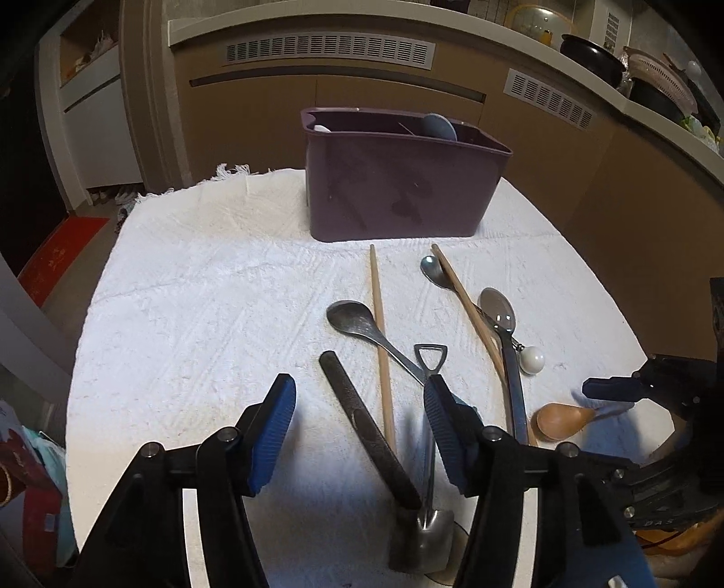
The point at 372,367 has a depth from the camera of 7.1 inches.
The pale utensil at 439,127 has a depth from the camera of 7.1 inches.
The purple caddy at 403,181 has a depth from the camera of 8.3 inches.
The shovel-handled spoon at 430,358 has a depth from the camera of 7.4 inches.
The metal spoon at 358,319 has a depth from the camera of 7.8 inches.
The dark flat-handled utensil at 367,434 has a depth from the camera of 5.9 inches.
